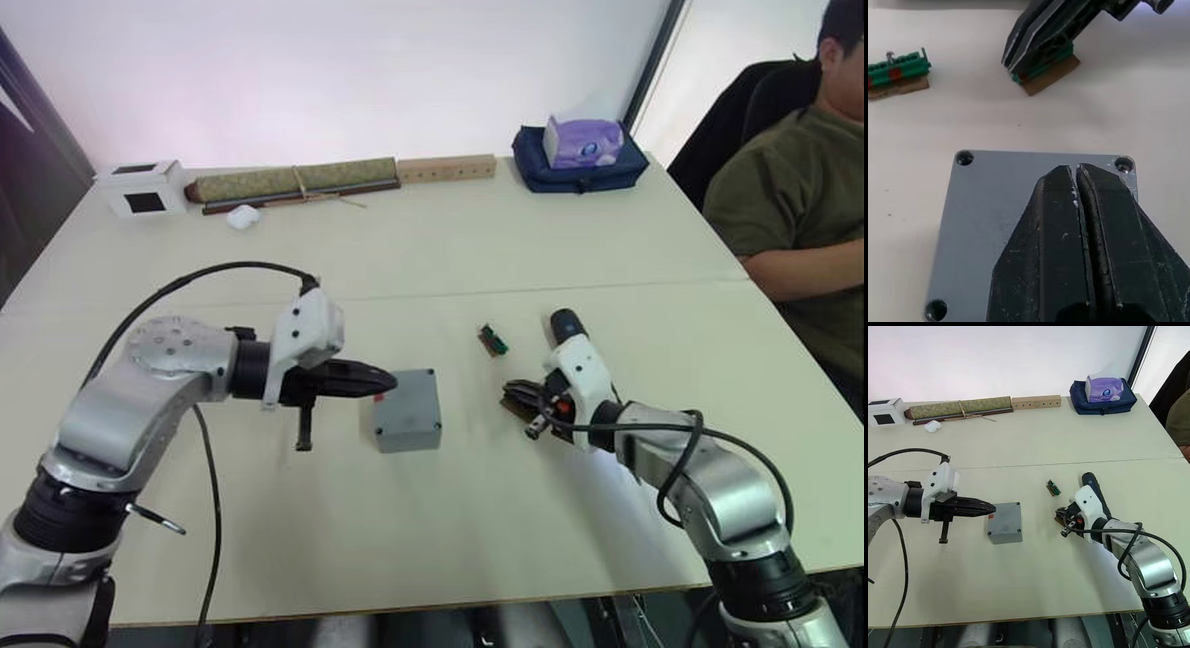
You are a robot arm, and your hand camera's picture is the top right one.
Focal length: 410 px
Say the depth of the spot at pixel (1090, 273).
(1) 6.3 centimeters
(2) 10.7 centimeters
1
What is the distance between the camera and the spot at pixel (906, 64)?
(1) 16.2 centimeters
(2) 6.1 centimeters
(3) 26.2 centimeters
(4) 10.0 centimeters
3
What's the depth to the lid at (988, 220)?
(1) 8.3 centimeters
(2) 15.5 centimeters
2
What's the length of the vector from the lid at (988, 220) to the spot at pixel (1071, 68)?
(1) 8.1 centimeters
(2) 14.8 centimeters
2
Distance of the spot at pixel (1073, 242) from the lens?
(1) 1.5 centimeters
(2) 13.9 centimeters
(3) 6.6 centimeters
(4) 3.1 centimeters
3
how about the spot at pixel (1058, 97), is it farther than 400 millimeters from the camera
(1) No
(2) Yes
1
